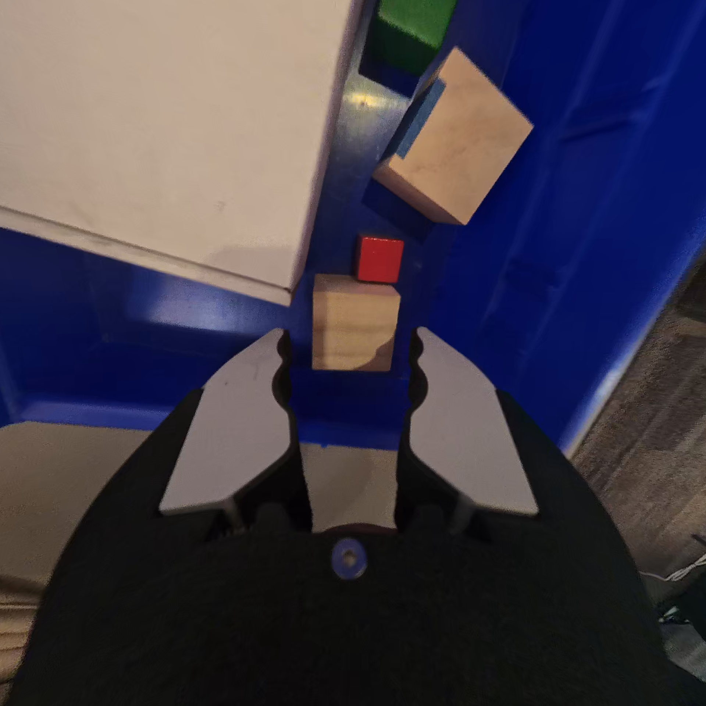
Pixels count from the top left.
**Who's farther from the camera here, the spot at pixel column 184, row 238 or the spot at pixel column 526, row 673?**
spot at pixel column 184, row 238

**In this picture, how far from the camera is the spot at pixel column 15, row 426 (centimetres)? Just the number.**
18.8

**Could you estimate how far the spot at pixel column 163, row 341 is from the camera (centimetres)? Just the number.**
17.1

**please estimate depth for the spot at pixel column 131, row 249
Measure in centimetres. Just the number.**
9.9

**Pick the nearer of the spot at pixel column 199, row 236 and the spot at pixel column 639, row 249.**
spot at pixel column 639, row 249

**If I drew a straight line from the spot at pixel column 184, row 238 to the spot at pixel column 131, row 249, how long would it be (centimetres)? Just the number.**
1.8

